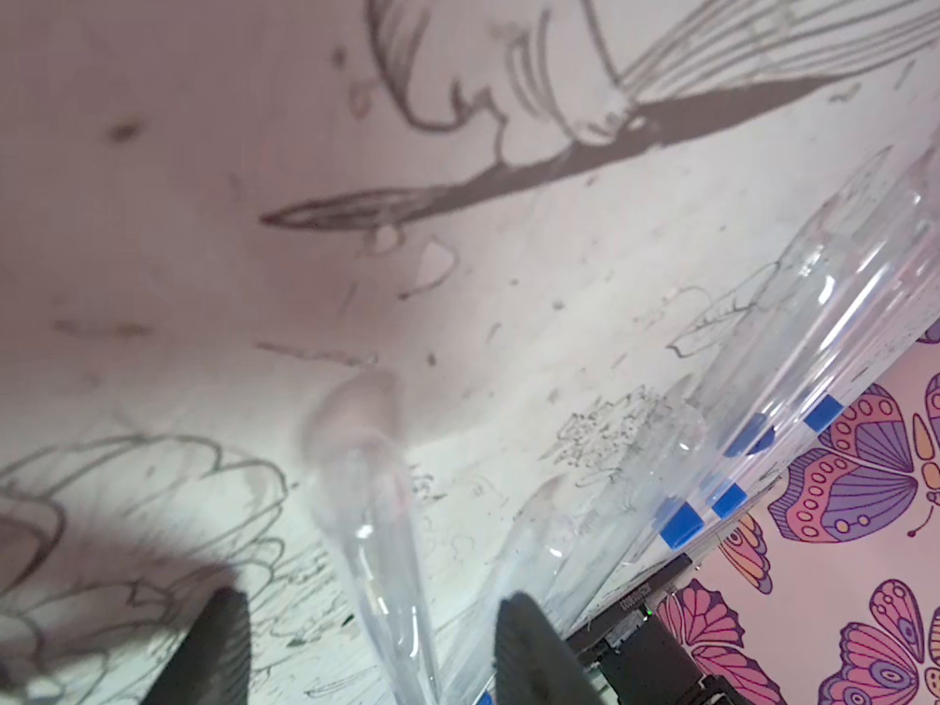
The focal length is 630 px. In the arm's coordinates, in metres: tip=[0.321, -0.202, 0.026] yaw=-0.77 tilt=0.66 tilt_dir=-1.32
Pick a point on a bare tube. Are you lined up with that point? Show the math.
Bare tube: at (370, 528)
Spot straight below the gripper: (335, 552)
Offset right in the picture: about 0.006 m
Offset up in the picture: about 0.002 m
Picture right, in the arm's axes = (cos(yaw), sin(yaw)) = (cos(-0.77), sin(-0.77)) = (0.718, -0.696)
Picture up, in the arm's axes = (-sin(yaw), cos(yaw)) = (0.696, 0.718)
Move = offset right * picture right + offset up * picture up = 0.006 * (0.718, -0.696) + 0.002 * (0.696, 0.718) = (0.006, -0.003) m
Goal = tip + move = (0.321, -0.202) + (0.006, -0.003) = (0.327, -0.205) m
Length of the move = sqrt(0.006^2 + (-0.003)^2) = 0.007 m
Lined up (within 0.02 m)? 0.007 < 0.02, so yes
